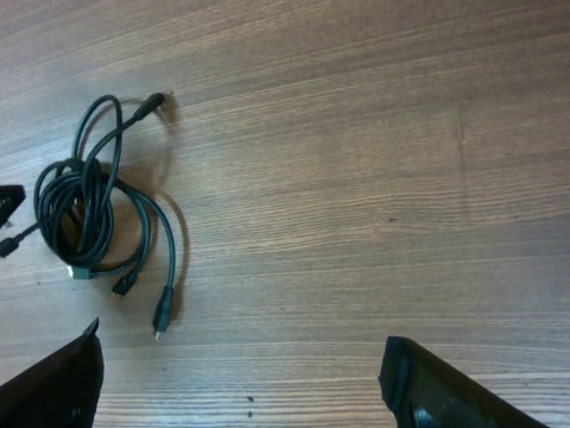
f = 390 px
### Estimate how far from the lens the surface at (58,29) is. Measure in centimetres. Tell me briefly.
Around 40.4 cm.

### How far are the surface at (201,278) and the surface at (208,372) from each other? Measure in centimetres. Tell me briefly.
About 9.1 cm, straight-line.

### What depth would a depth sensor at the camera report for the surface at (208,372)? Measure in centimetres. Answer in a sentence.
The surface at (208,372) sits about 36.7 cm away.

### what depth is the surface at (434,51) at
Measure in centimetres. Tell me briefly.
Depth: 33.7 cm.

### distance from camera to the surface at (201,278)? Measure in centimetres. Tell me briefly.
37.0 cm from the camera.

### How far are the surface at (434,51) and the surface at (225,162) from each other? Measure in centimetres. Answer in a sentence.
My estimate is 20.5 cm.

